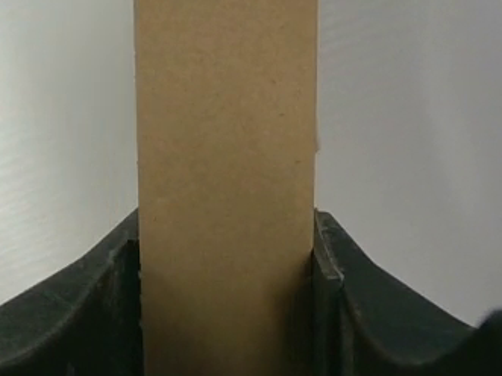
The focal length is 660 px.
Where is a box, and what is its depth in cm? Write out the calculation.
Location: (225, 82)
Opposite edges: (138, 142), (316, 142)
Size in pixels = 316 - 138 = 178 px
Real size ~ 2.9 cm
Distance from the camera = focal length * real size / size in pixels = 660 * 2.9 / 178 = 10.8 cm
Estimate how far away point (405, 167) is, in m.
0.297
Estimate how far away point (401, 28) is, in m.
0.285
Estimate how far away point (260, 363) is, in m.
0.117
